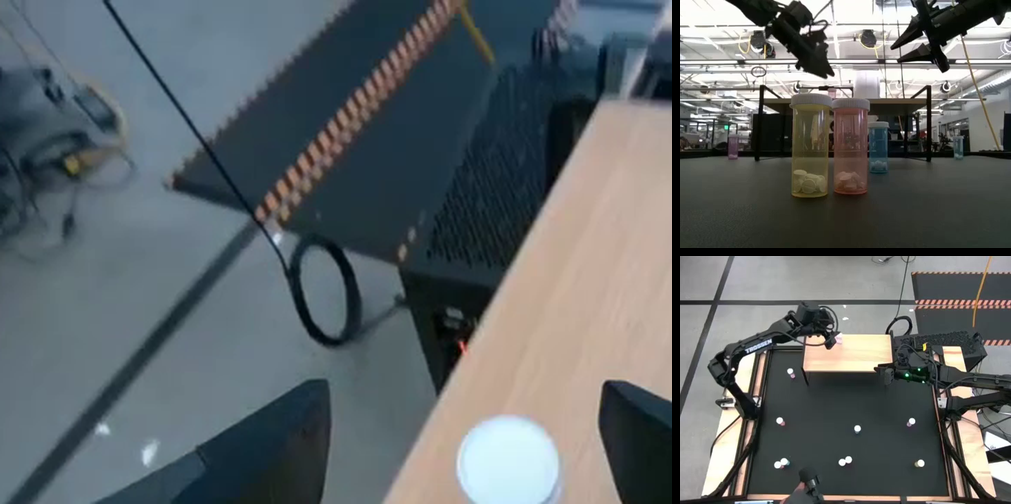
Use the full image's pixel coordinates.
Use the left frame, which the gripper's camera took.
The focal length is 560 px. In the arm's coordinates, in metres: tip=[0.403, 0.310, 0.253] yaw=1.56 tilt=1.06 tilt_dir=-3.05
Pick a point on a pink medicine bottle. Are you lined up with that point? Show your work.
Pink medicine bottle: at (509, 484)
Spot straight below the gripper: (481, 501)
Gap right in the image ≈ 0.008 m
Gap up in the image ≈ 0.003 m
Image right, in the arm's axes = (cos(yaw), sin(yaw)) = (cos(1.56), sin(1.56)) = (0.011, 1.000)
Image up, in the arm's axes = (-sin(yaw), cos(yaw)) = (-1.000, 0.011)
Move = gap right · image right + gap up · image up = 0.008 · (0.011, 1.000) + 0.003 · (-1.000, 0.011) = (-0.003, 0.008) m
Goal = tip + move = (0.403, 0.310) + (-0.003, 0.008) = (0.400, 0.318) m
Length of the move = √((-0.003)² + 0.008²) = 0.009 m
Lined up (within 0.02 m)? 0.009 < 0.02, so yes
